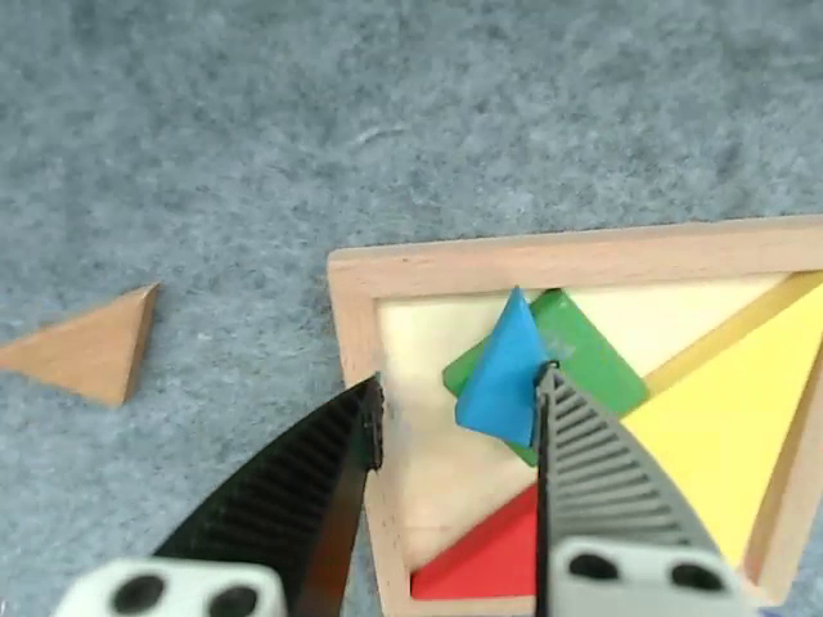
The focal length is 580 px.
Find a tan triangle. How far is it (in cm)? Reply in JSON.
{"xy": [90, 354], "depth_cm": 13.7}
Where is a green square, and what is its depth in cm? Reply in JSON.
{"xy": [585, 366], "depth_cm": 13.5}
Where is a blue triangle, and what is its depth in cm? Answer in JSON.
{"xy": [495, 379], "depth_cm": 12.5}
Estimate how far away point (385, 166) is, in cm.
12.5
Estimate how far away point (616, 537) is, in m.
0.078
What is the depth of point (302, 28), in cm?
11.3
